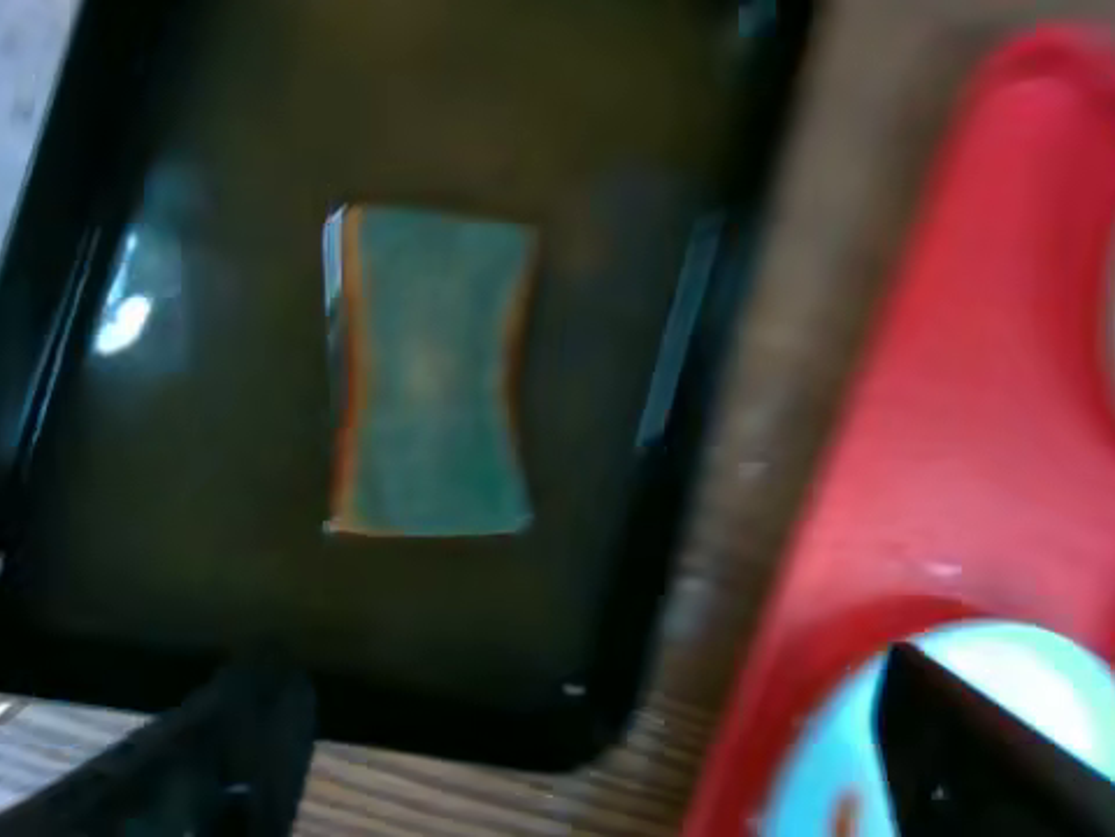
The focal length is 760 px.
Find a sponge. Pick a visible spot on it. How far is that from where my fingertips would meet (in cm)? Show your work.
Where the fingertips would meet: pixel (586, 688), depth ≈ 9.5 cm
Sponge: pixel (428, 370), depth ≈ 21.0 cm
Ahead = object depth - fingertip depth = 21.0 - 9.5 = 11.5 cm
Right of the fingertips ≈ -4.5 cm
Down from the fingertips ≈ -4.8 cm
Distance = √(ahead² + right² + down²) = √(11.5² + (-4.5)² + (-4.8)²) = 13.2 cm
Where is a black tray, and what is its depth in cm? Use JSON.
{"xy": [124, 559], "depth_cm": 21.4}
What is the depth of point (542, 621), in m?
0.251
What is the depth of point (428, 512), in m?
0.213
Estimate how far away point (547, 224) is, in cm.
24.9
